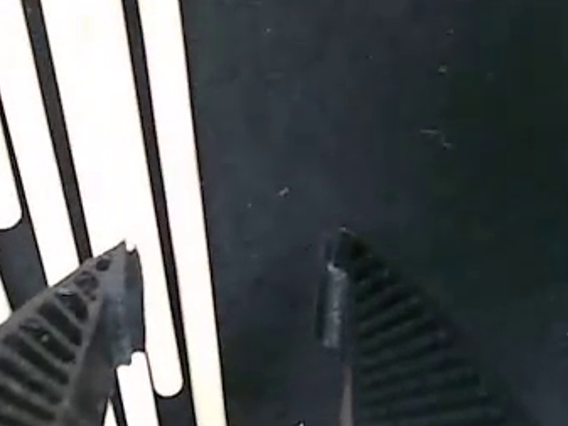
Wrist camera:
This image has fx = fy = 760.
Please determine how far apart the surface at (4, 340) and the surface at (486, 137) are.
Estimated: 8.8 centimetres.
Please determine how far apart the surface at (107, 4) and the surface at (341, 130) are.
Estimated: 4.5 centimetres.
Please determine how far apart the surface at (486, 122) and the surface at (287, 130) are.
Estimated: 3.6 centimetres.
